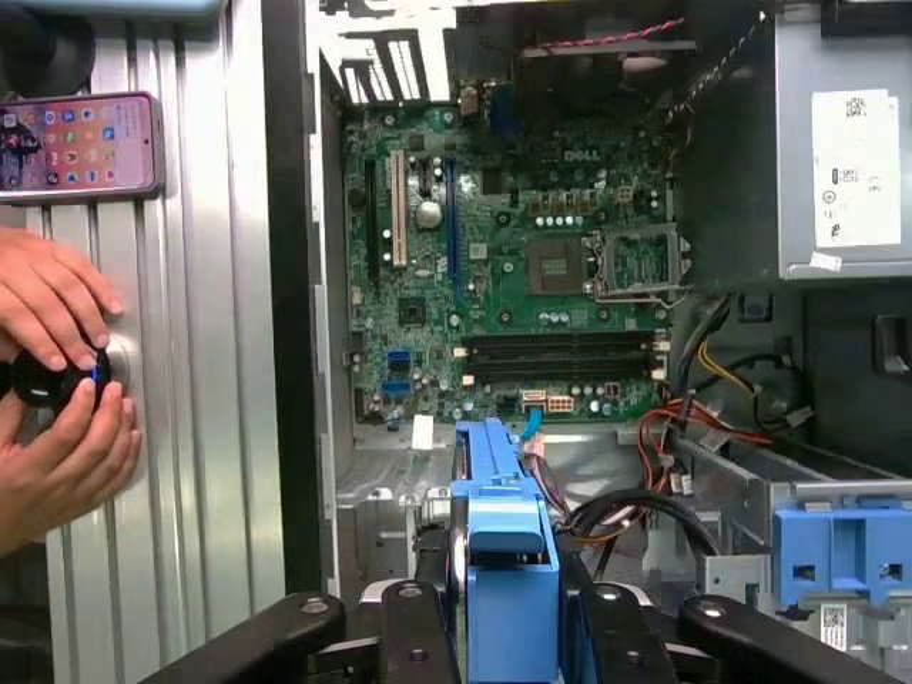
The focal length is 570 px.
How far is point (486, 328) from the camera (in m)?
0.430
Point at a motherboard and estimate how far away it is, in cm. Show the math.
Pixel: (517, 264)
Edge pixels: (347, 261), (684, 257)
Size in the image = sqrt((684 - 347)**2 + (261 - 257)**2) = 337 px
True size ~ 24.7 cm
Depth = focal length * true size / size in the image = 570 * 24.7 / 337 = 41.8 cm
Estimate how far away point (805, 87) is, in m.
0.283
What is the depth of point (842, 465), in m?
0.338
